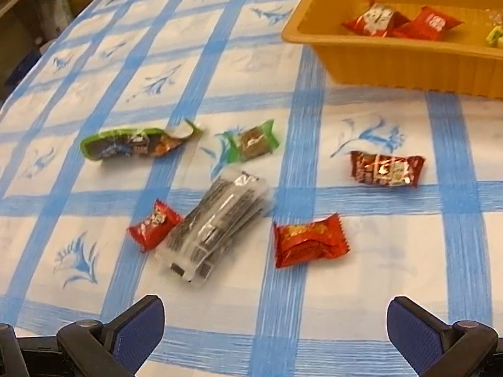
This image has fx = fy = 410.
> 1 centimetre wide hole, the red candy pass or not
no
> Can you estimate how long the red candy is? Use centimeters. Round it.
5
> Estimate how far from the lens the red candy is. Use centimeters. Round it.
26
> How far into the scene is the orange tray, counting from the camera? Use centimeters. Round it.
30
